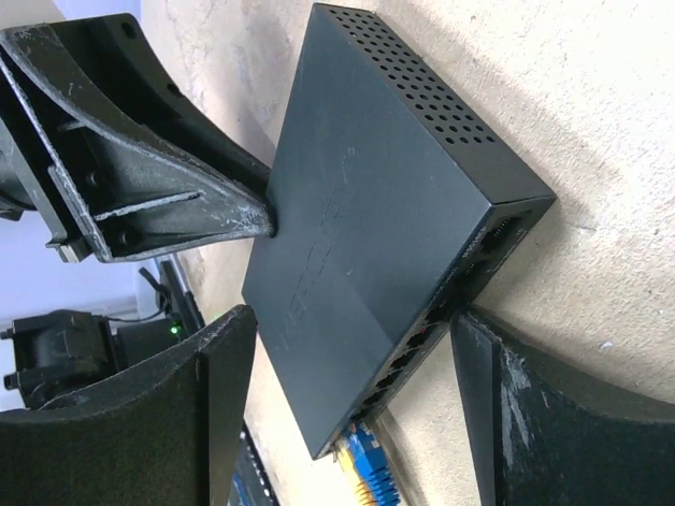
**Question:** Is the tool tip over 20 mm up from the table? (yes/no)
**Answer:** Yes.

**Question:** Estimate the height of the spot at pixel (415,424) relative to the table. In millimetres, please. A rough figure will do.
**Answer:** Approx. 0 mm.

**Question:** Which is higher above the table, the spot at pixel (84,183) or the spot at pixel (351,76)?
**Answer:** The spot at pixel (84,183).

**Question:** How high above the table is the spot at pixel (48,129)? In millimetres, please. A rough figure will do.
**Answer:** Approx. 103 mm.

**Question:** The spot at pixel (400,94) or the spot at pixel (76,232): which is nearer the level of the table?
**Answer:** The spot at pixel (400,94).

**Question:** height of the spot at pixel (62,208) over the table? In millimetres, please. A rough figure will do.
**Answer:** Approx. 103 mm.

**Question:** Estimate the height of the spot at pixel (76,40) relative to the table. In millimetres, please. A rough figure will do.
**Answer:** Approx. 86 mm.

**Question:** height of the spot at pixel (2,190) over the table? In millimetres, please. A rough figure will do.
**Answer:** Approx. 126 mm.

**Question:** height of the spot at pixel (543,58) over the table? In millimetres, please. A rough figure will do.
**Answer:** Approx. 0 mm.

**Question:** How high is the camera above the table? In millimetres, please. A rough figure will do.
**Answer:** Approx. 107 mm.

